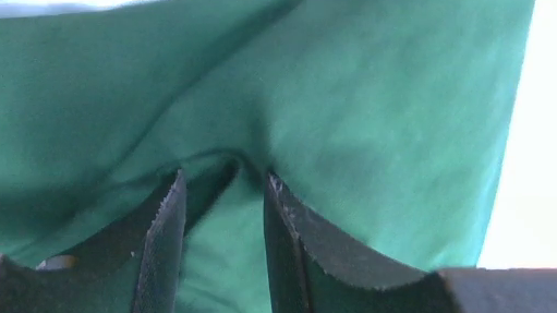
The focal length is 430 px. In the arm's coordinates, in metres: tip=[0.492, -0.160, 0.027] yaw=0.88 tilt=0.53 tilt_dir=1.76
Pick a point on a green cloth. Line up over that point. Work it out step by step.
Green cloth: at (21, 131)
Where the gripper would land: (216, 174)
Gap right in the picture ≈ -0.061 m
Gap up in the picture ≈ 0.026 m
Picture right, in the arm's axes = (cos(yaw), sin(yaw)) = (cos(0.88), sin(0.88)) = (0.637, 0.771)
Picture up, in the arm's axes = (-sin(yaw), cos(yaw)) = (-0.771, 0.637)
Move = gap right × picture right + gap up × picture up = -0.061 × (0.637, 0.771) + 0.026 × (-0.771, 0.637) = (-0.059, -0.030) m
Goal = tip + move = (0.492, -0.160) + (-0.059, -0.030) = (0.433, -0.190) m
Distance to move = √((-0.059)² + (-0.030)²) = 0.066 m
Already lined up (within 0.02 m)? 0.066 ≥ 0.02, so no
